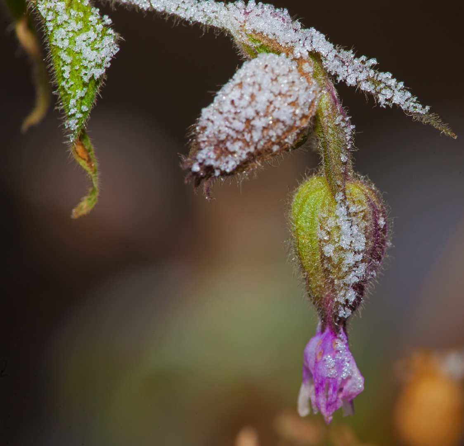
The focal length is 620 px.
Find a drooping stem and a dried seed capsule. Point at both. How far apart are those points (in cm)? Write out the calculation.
Drooping stem: pixel (332, 131), depth ≈ 5.0 cm
Dried seed capsule: pixel (338, 243), depth ≈ 5.2 cm
Difference in the image plane ≈ 0.9 cm
Depth difference = 5.2 − 5.0 = 0.2 cm
Distance = √(difference in the image plane² + depth difference²) = √(0.9² + 0.2²) = 0.9 cm
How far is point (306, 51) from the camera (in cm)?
5.0
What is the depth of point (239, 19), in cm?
5.1
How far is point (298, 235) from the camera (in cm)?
5.4
